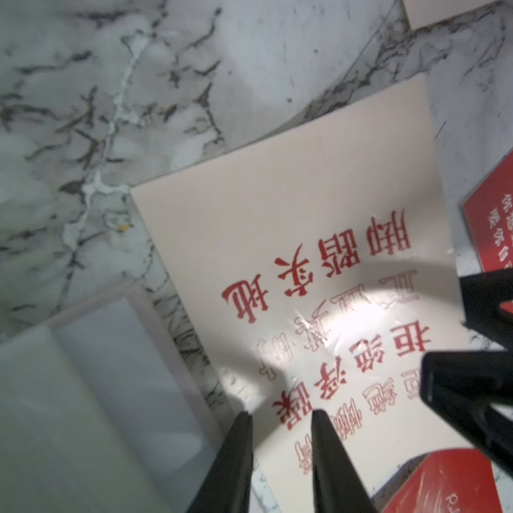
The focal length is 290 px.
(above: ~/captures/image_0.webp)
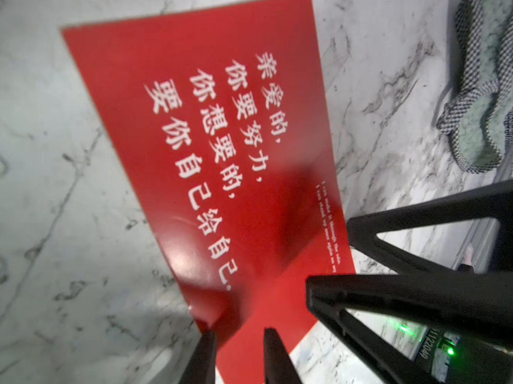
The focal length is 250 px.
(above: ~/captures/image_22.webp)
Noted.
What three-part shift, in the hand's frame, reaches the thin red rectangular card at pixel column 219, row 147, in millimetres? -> left by 5 mm, up by 66 mm and forward by 17 mm
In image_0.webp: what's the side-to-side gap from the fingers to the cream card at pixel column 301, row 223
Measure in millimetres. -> right by 8 mm
